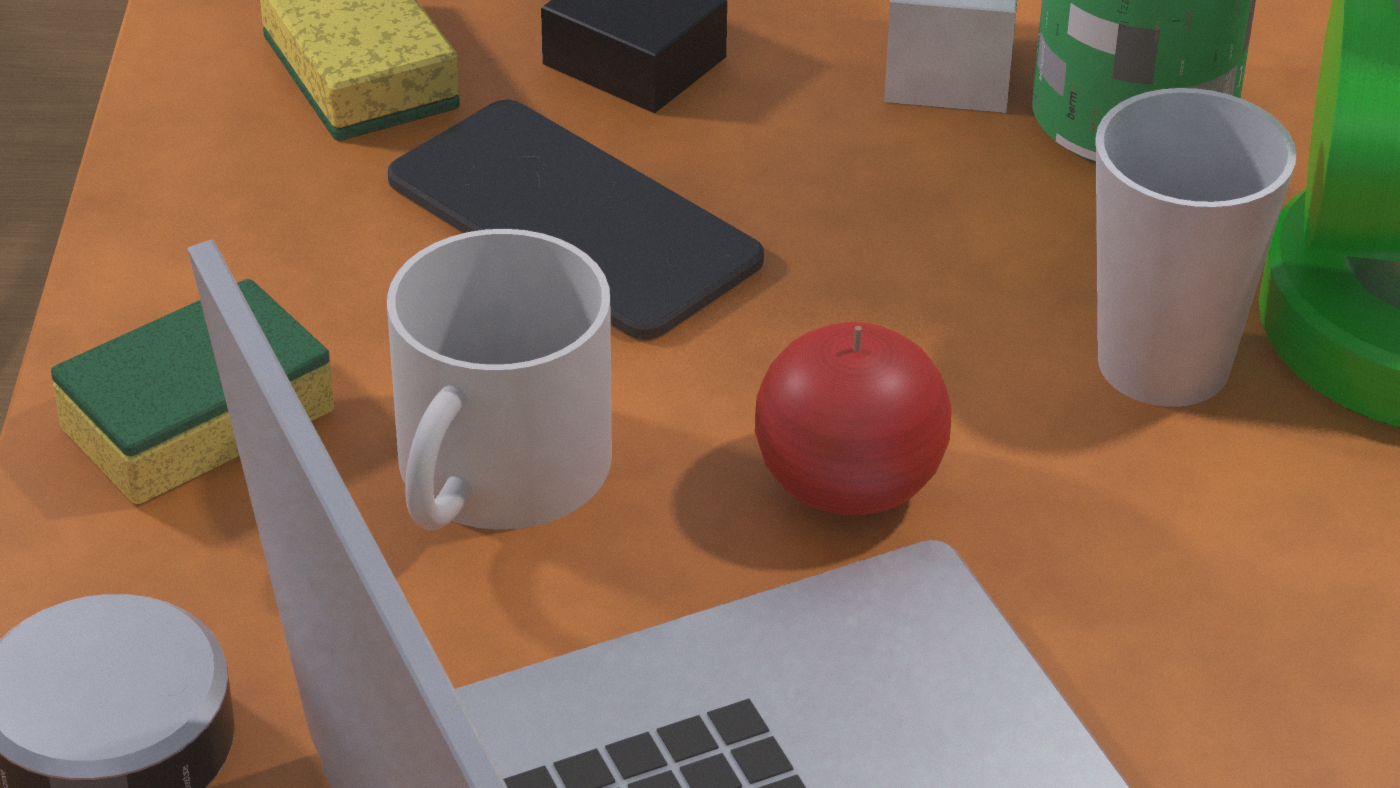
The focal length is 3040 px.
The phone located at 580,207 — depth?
126.1cm
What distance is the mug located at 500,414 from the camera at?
109.0cm
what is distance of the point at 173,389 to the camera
113.7cm
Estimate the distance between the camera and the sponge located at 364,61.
130.1cm
